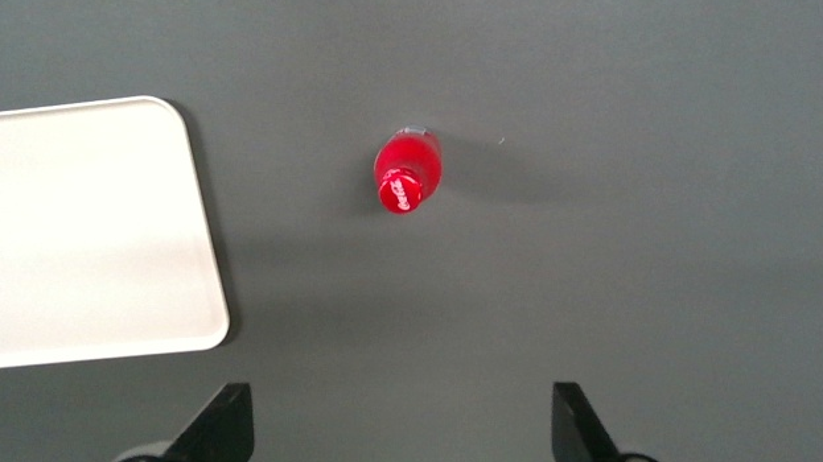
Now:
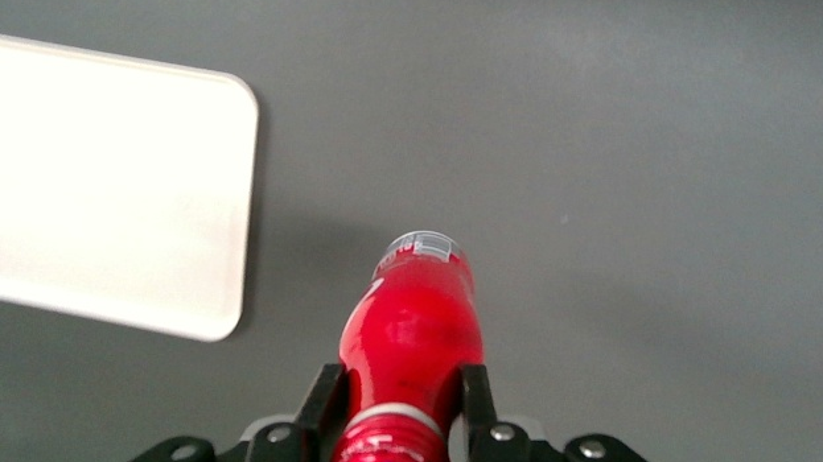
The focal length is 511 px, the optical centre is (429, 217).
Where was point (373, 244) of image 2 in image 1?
[331, 217]
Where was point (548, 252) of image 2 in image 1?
[497, 176]
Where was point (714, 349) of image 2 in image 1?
[678, 223]
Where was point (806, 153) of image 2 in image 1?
[710, 11]
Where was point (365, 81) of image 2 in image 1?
[276, 63]
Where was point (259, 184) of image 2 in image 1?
[208, 191]
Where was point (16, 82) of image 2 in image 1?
out of view
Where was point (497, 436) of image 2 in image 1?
on the gripper
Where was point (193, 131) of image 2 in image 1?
[130, 159]
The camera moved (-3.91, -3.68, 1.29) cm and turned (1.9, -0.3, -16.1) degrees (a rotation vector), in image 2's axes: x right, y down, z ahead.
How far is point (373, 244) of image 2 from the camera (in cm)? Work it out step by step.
Same point in image 1: (331, 217)
Lens distortion: small
With the camera's turn undone = (331, 217) rotated by (-1.9, 0.3, 16.1) degrees = (335, 207)
Parallax in x = 335 - 373 = -38 px
Pixels from centre = 335 - 429 = -94 px
Depth = (focal length * move right - pixels from centre * move ahead) / parallax = (511 * (-3.91) - (-94) * 1.29) / (-38) = (-1998.01 - (-121.26)) / (-38) = -1876.75 / (-38) = 49.4 cm
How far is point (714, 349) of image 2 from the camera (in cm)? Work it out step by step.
Same point in image 1: (678, 223)
Lens distortion: small
With the camera's turn undone = (678, 223) rotated by (-1.9, 0.3, 16.1) degrees = (668, 309)
Parallax in x = 668 - 714 = -46 px
Pixels from centre = 668 - 429 = 239 px
Depth = (focal length * move right - pixels from centre * move ahead) / parallax = (511 * (-3.91) - 239 * 1.29) / (-46) = (-1998.01 - 308.31) / (-46) = -2306.32 / (-46) = 50.1 cm
